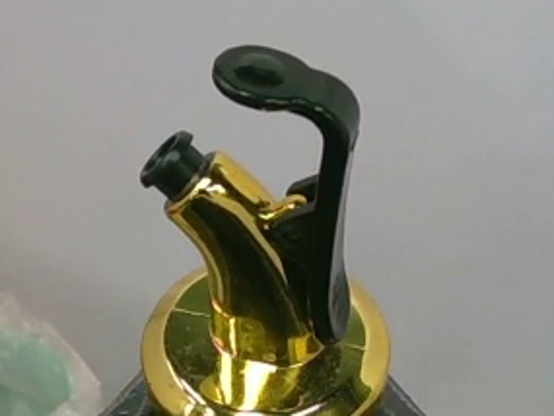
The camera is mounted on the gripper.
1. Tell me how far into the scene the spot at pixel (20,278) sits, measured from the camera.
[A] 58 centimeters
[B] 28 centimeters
[A]
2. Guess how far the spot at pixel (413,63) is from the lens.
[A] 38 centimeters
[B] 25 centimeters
[A]
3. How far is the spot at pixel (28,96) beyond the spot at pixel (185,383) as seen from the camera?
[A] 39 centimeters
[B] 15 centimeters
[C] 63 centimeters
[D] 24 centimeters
[A]
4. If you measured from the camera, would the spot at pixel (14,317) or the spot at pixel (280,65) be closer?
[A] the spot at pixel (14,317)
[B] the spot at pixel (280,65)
[B]
